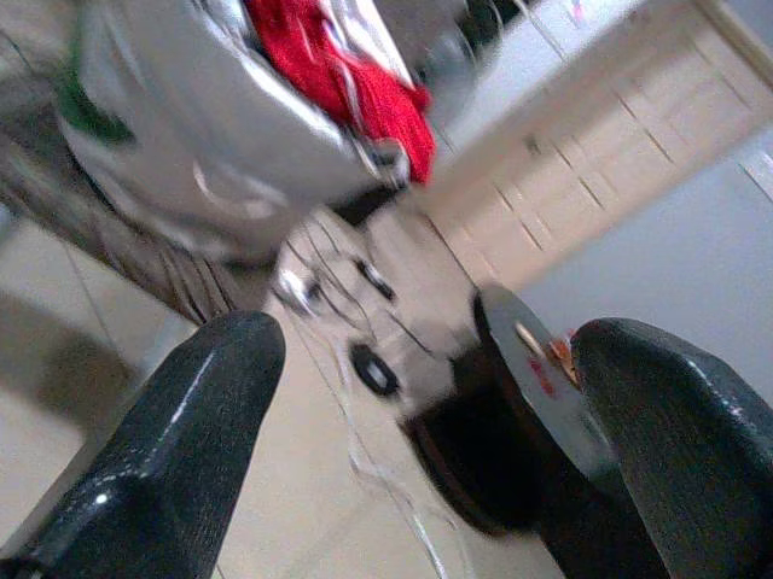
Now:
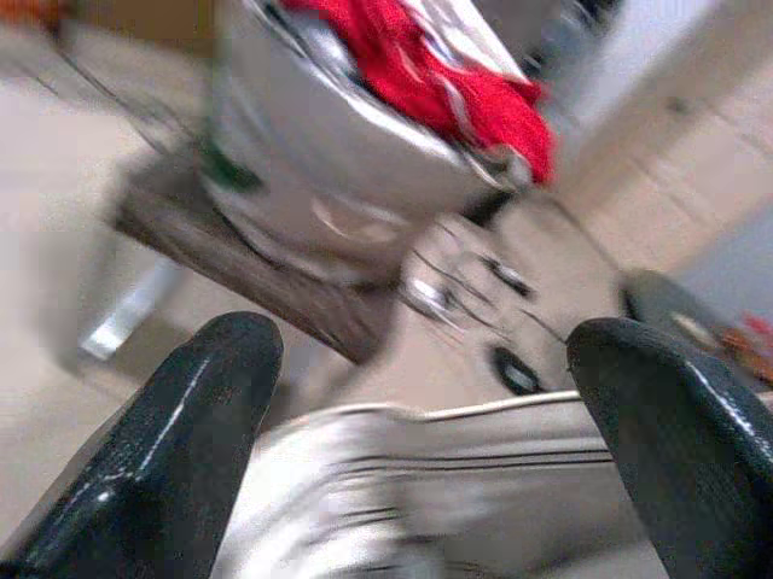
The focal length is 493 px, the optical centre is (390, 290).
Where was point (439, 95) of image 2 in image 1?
[333, 79]
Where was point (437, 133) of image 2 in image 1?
[329, 115]
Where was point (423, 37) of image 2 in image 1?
[323, 21]
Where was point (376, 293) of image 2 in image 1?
[248, 274]
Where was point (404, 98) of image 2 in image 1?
[299, 74]
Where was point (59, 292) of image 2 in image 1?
out of view
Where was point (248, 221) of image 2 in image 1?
[109, 176]
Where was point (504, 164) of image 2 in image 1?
[389, 158]
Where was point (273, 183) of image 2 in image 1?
[145, 137]
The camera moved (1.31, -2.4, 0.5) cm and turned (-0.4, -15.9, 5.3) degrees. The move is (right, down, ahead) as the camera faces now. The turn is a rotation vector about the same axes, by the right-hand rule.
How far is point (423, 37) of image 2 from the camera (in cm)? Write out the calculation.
Same point in image 1: (323, 21)
Lens distortion: small
Without the rotation = (323, 21) rotated by (0.4, 15.9, -5.3) degrees = (436, 19)
Disparity in y = 19 - 37 = -18 px
Pixels from centre = 19 - 290 = -271 px
Depth = (focal length × move down - pixels from centre × move ahead) / disparity = (493 × (-2.4) - (-271) × 0.5) / (-18) = (-1183.2 - (-135.5)) / (-18) = -1047.7 / (-18) = 58.2 cm
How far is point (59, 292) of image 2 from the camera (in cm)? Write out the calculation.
Same point in image 1: out of view, so can't triangulate
Depth by eye ≈ 87.2 cm
